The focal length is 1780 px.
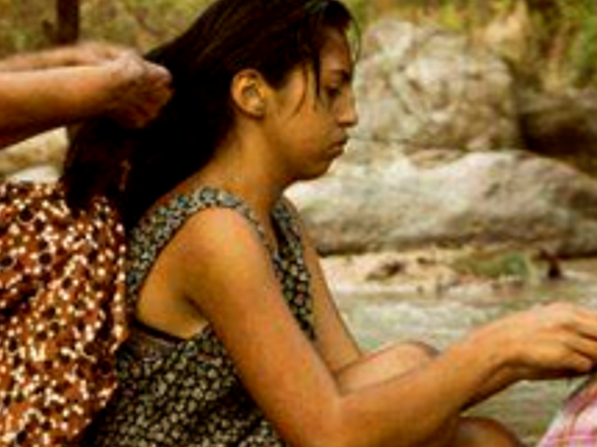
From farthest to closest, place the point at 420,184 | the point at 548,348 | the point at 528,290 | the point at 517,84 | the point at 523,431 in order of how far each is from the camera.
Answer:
the point at 517,84 → the point at 420,184 → the point at 528,290 → the point at 523,431 → the point at 548,348

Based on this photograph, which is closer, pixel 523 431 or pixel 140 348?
pixel 140 348

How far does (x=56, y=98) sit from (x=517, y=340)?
29.9 inches

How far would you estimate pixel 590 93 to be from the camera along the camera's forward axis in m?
15.6

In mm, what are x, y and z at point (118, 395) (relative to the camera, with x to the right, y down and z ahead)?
(-284, 272, 2833)

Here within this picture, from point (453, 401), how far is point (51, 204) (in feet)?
2.26

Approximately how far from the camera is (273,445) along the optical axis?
109 inches

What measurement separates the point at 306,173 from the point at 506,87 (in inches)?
468

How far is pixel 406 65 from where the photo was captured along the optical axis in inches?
570

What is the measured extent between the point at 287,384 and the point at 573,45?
1399cm

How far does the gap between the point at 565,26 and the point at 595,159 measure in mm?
1917

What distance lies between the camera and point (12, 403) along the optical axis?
106 inches

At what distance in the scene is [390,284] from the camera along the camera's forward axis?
31.5 ft

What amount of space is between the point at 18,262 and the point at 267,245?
1.29 feet

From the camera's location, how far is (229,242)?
2.66 meters

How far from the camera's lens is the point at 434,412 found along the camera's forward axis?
2614 mm

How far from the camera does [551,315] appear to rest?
262cm

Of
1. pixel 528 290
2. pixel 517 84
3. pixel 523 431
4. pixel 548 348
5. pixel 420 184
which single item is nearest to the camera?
pixel 548 348

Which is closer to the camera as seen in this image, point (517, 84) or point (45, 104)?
point (45, 104)

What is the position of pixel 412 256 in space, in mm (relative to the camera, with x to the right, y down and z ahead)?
(647, 189, 10074)

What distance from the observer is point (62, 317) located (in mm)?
2702

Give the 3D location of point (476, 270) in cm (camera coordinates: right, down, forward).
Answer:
(98, 26, 978)
